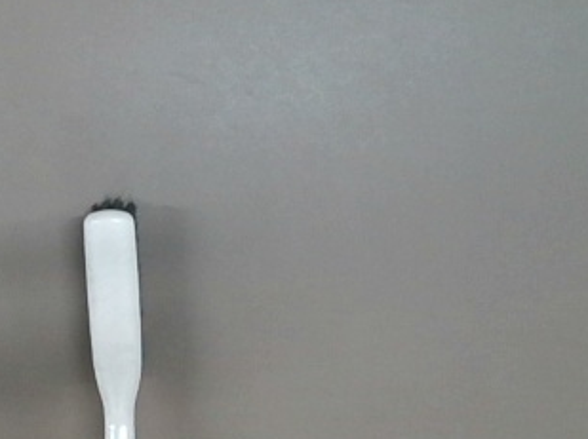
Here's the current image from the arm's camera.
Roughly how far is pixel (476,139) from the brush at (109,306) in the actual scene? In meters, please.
I get 0.319m.

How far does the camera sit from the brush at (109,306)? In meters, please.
Roughly 0.547m from the viewpoint.

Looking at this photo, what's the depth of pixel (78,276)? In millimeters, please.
Approximately 583mm.

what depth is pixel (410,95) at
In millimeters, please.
It's roughly 605mm from the lens.

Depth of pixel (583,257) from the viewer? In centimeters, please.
Close to 64.4cm.

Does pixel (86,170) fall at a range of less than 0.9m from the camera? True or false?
True.

